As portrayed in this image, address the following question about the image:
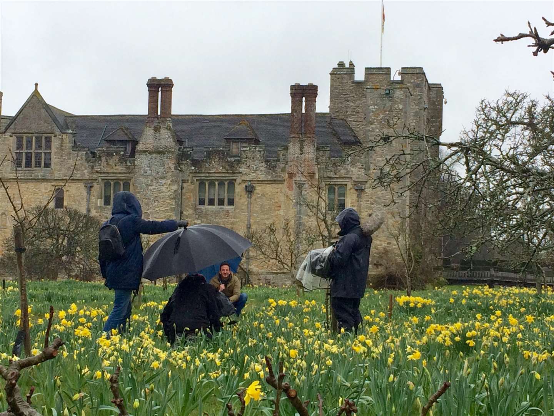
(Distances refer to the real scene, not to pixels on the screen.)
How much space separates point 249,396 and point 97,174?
108 ft

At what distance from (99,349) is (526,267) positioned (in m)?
4.63

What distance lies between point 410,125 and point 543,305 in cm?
2328

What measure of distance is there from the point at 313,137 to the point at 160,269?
25.7m

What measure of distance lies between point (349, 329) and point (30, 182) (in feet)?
97.0

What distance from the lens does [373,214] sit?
29.2 feet

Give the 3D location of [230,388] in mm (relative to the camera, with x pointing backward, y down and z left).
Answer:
(-4836, 1153, 298)

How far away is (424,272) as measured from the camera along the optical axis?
109ft

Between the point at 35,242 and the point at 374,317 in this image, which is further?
the point at 35,242

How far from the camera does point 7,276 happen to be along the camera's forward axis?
3394cm

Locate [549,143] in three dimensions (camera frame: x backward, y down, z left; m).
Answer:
(-8.68, -0.73, -3.12)

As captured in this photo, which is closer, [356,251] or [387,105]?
[356,251]

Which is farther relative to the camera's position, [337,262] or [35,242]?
[35,242]

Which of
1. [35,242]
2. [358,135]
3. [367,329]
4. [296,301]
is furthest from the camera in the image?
[358,135]

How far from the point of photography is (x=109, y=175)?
3491cm

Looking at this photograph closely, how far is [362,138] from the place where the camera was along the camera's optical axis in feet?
118

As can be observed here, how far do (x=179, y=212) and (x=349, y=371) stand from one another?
2959 cm

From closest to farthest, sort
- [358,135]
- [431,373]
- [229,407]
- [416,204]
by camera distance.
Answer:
[229,407] < [431,373] < [416,204] < [358,135]

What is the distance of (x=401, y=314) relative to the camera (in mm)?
10859

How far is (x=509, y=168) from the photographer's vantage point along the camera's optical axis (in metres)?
8.73

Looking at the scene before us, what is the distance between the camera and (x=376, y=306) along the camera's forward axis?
1267cm

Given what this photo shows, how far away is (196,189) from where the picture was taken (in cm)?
3469

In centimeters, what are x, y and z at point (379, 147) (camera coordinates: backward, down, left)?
(-3259, -259, -441)
